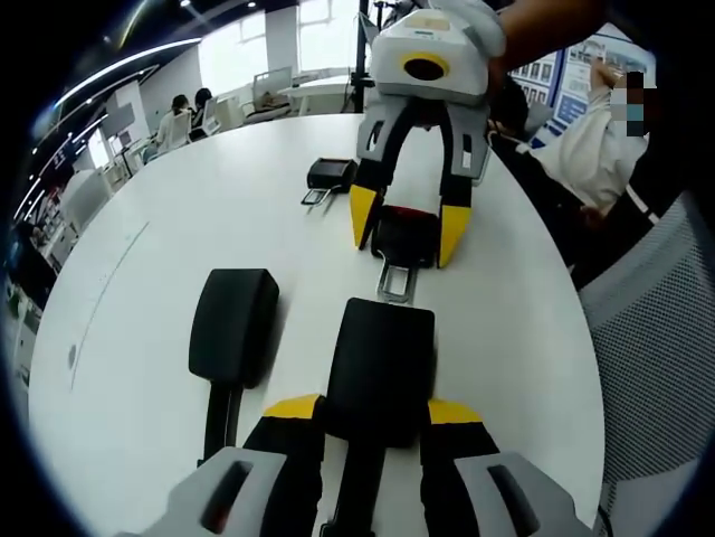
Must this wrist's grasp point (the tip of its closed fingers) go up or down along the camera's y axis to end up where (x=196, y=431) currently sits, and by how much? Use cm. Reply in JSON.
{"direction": "down", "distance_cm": 3.2}

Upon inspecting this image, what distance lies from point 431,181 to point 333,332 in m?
0.22

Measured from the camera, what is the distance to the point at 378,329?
0.11 meters

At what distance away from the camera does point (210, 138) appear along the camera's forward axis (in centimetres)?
48.9

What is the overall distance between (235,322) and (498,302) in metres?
0.18

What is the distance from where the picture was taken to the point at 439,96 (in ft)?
0.40

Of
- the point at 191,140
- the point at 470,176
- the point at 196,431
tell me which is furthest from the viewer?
the point at 191,140

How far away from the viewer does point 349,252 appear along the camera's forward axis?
185 millimetres

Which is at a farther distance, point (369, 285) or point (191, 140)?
point (191, 140)

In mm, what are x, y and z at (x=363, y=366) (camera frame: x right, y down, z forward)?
(-2, 34, 99)

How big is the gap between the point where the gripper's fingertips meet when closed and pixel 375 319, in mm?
43

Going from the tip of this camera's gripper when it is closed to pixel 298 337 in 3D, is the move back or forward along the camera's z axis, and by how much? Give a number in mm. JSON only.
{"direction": "forward", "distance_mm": 27}

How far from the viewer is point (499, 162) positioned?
33.1 centimetres

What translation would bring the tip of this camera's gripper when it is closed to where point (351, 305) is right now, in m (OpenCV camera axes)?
(-0.013, -0.049, 0.009)

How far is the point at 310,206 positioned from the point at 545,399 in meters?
0.26

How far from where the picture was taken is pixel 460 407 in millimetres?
89

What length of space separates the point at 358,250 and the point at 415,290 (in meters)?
0.06

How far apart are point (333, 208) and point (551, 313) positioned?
0.22 m

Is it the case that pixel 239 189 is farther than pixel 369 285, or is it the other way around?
pixel 239 189

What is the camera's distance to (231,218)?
21.7cm

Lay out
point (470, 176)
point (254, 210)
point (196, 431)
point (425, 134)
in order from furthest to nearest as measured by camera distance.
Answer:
point (425, 134) → point (254, 210) → point (470, 176) → point (196, 431)

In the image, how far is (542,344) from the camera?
13.8 cm

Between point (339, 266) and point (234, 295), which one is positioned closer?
point (234, 295)

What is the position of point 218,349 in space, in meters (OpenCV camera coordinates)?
(-0.083, 0.033, 0.108)

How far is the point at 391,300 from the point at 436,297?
3.2 cm

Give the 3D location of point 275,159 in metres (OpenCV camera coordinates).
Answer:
(-0.145, -0.200, 0.306)

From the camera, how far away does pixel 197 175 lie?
310 mm
